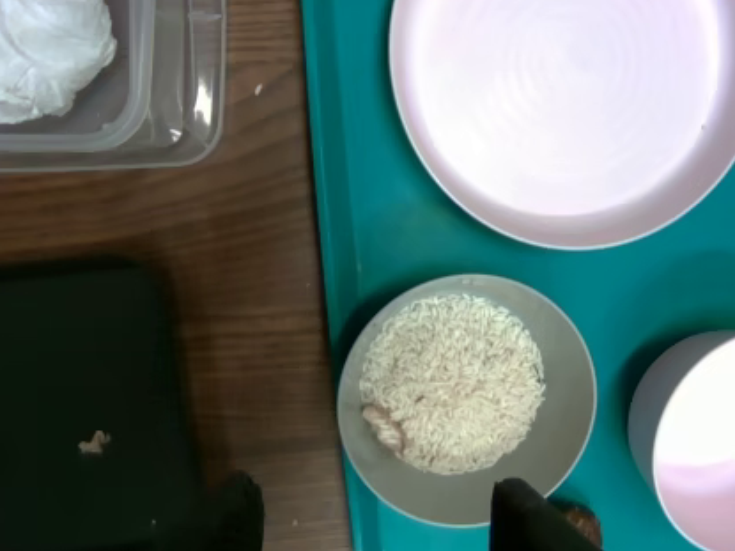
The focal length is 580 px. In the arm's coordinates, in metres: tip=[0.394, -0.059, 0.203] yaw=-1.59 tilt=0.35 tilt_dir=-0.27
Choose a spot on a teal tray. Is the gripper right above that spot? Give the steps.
Teal tray: at (709, 277)
Going straight down, the gripper lands at: (340, 318)
Error right in the image: about 0.202 m
Error up in the image: about 0.022 m
Image right, in the arm's axes = (cos(yaw), sin(yaw)) = (cos(-1.59), sin(-1.59)) = (-0.019, -1.000)
Image up, in the arm's axes = (-sin(yaw), cos(yaw)) = (1.000, -0.019)
Move = error right * image right + error up * image up = 0.202 * (-0.019, -1.000) + 0.022 * (1.000, -0.019) = (0.018, -0.202) m
Goal = tip + move = (0.394, -0.059) + (0.018, -0.202) = (0.412, -0.261) m
Length of the move = sqrt(0.018^2 + (-0.202)^2) = 0.203 m
Lined up (within 0.02 m)? 0.203 >= 0.02, so no
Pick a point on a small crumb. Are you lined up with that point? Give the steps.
Small crumb: at (91, 447)
Going straight down, the gripper lands at: (340, 318)
Error right in the image: about -0.128 m
Error up in the image: about -0.068 m
Image right, in the arm's axes = (cos(yaw), sin(yaw)) = (cos(-1.59), sin(-1.59)) = (-0.019, -1.000)
Image up, in the arm's axes = (-sin(yaw), cos(yaw)) = (1.000, -0.019)
Move = error right * image right + error up * image up = -0.128 * (-0.019, -1.000) + (-0.068) * (1.000, -0.019) = (-0.066, 0.129) m
Goal = tip + move = (0.394, -0.059) + (-0.066, 0.129) = (0.328, 0.070) m
Length of the move = sqrt((-0.066)^2 + 0.129^2) = 0.145 m
Lined up (within 0.02 m)? 0.145 >= 0.02, so no
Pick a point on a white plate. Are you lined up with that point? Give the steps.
White plate: at (580, 82)
Going straight down, the gripper lands at: (340, 318)
Error right in the image: about 0.120 m
Error up in the image: about 0.120 m
Image right, in the arm's axes = (cos(yaw), sin(yaw)) = (cos(-1.59), sin(-1.59)) = (-0.019, -1.000)
Image up, in the arm's axes = (-sin(yaw), cos(yaw)) = (1.000, -0.019)
Move = error right * image right + error up * image up = 0.120 * (-0.019, -1.000) + 0.120 * (1.000, -0.019) = (0.118, -0.122) m
Goal = tip + move = (0.394, -0.059) + (0.118, -0.122) = (0.512, -0.181) m
Length of the move = sqrt(0.118^2 + (-0.122)^2) = 0.170 m
Lined up (within 0.02 m)? 0.170 >= 0.02, so no
